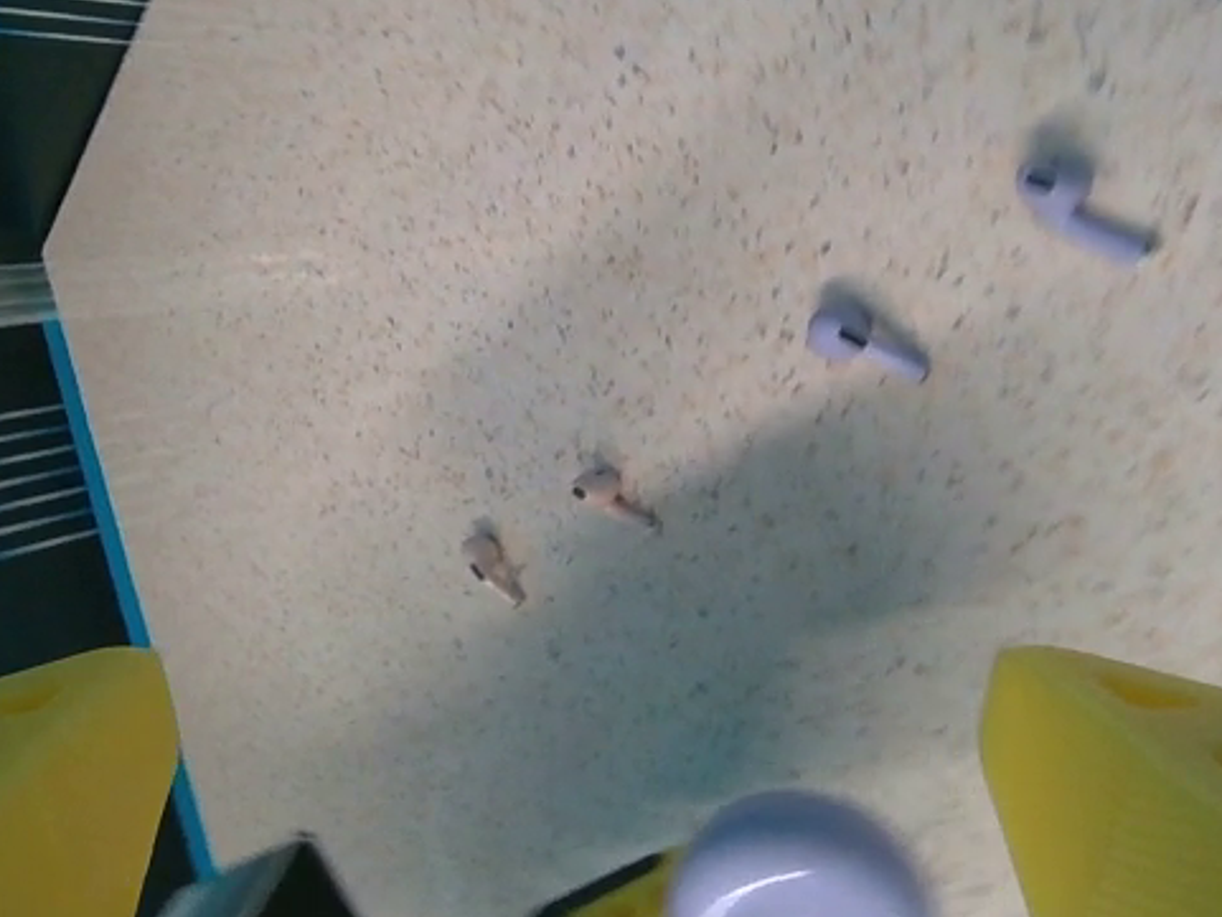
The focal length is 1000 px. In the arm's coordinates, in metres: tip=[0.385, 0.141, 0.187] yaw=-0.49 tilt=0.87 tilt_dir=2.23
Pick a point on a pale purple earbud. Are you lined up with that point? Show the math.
Pale purple earbud: pixel (1055, 184)
Spot straight below the gripper: (1178, 403)
Error right in the image ≈ -0.023 m
Error up in the image ≈ 0.047 m
Image right, in the arm's axes = (cos(yaw), sin(yaw)) = (cos(-0.49), sin(-0.49)) = (0.882, -0.471)
Image up, in the arm's axes = (-sin(yaw), cos(yaw)) = (0.471, 0.882)
Move = error right × image right + error up × image up = -0.023 × (0.882, -0.471) + 0.047 × (0.471, 0.882) = (0.002, 0.052) m
Target = tip + move = (0.385, 0.141) + (0.002, 0.052) = (0.387, 0.193) m
Length of the move = √(0.002² + 0.052²) = 0.052 m
Lined up (within 0.02 m)? 0.052 ≥ 0.02, so no
